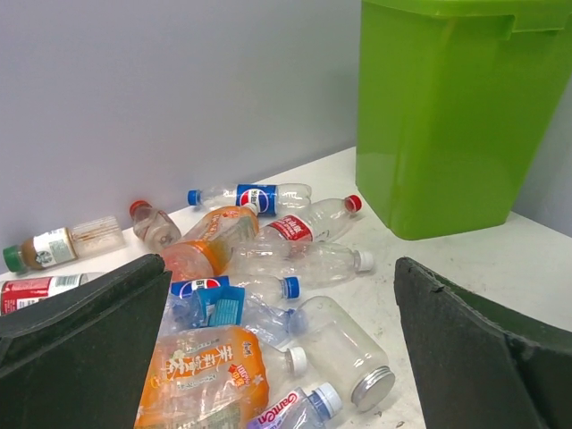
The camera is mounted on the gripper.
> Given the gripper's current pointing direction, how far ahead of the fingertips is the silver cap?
about 3.5 cm
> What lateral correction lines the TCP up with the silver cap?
right by 8.7 cm
